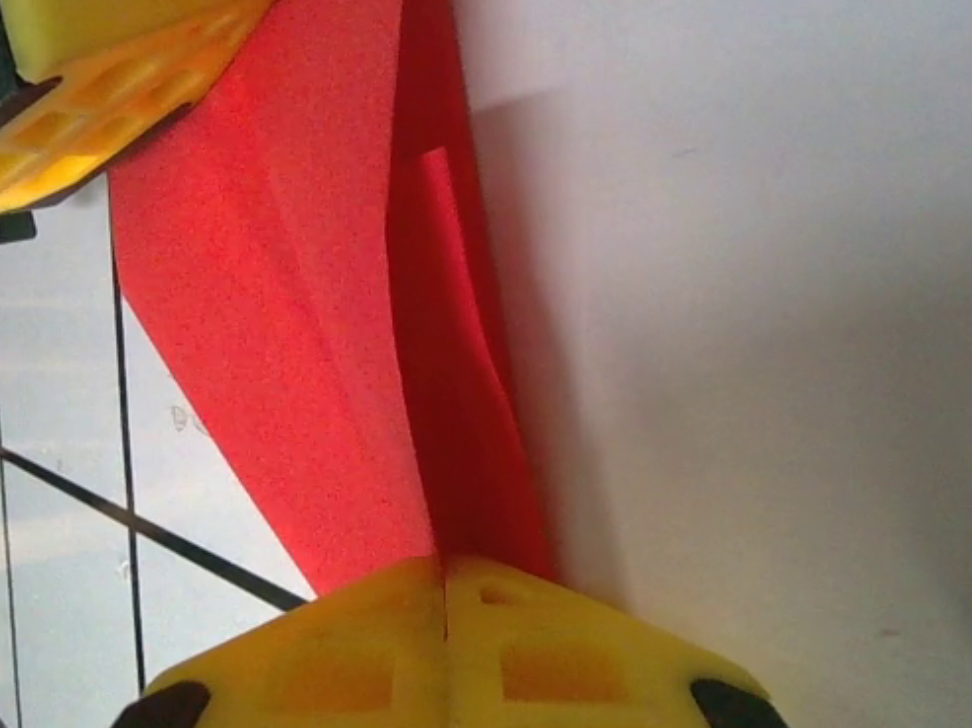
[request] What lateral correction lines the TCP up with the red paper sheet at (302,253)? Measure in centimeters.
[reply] It's 2 cm left.
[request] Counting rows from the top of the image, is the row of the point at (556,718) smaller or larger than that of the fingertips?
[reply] The row number is larger for the point at (556,718).
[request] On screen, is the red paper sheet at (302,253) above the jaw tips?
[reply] Yes.
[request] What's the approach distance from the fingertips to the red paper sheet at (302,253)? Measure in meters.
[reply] 0.04 m in the pointing direction.
